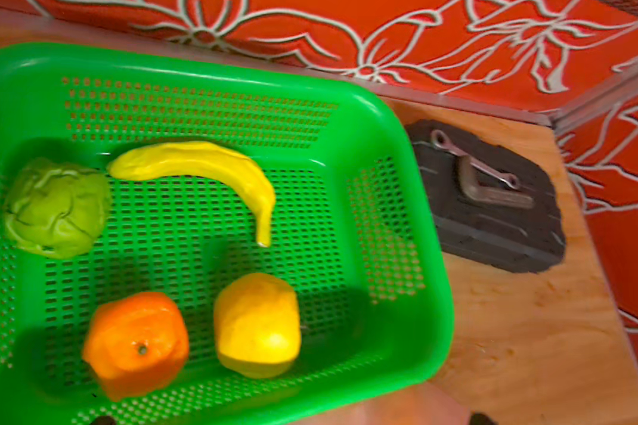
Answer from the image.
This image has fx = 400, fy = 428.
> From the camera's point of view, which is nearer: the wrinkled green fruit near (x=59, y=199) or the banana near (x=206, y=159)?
the wrinkled green fruit
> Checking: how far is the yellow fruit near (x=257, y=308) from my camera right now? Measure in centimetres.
30.9 centimetres
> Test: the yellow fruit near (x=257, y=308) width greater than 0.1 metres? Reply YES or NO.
NO
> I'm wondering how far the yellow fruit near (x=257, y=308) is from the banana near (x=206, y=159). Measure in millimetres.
143 millimetres
